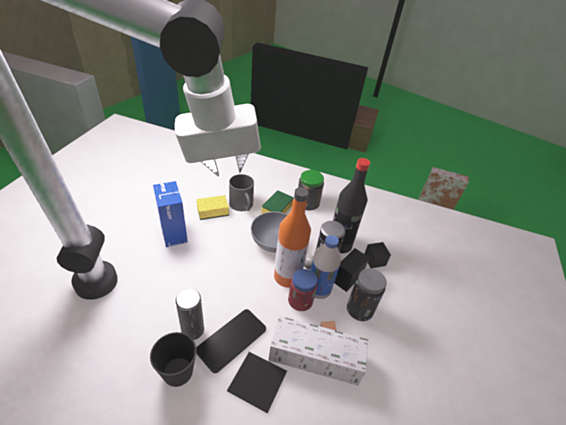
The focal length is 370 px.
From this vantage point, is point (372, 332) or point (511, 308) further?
point (511, 308)

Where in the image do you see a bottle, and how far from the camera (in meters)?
(293, 240), 0.853 meters

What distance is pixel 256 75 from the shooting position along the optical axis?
8.952 ft

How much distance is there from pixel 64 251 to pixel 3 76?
14.64 inches

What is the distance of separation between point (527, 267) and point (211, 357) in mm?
951

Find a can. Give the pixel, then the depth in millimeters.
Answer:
[190, 313], 769 millimeters

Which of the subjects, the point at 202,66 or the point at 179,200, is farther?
the point at 179,200

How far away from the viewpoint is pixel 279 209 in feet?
3.756

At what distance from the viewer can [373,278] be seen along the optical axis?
859 millimetres

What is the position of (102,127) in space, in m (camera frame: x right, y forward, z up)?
(-0.704, 1.448, 0.333)

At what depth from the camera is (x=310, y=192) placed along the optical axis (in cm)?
114.4

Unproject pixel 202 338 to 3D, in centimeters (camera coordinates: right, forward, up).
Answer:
(-18.5, 85.5, -29.2)

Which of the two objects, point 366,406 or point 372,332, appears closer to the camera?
point 366,406

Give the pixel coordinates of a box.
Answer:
(319, 350)

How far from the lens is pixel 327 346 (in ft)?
2.613

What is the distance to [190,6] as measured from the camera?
48.6 centimetres

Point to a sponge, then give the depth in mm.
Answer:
(278, 202), 1166 mm

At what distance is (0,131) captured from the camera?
602 millimetres

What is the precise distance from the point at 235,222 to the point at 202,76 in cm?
65.3

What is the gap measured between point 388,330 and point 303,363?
0.247m

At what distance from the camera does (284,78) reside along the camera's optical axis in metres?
2.671
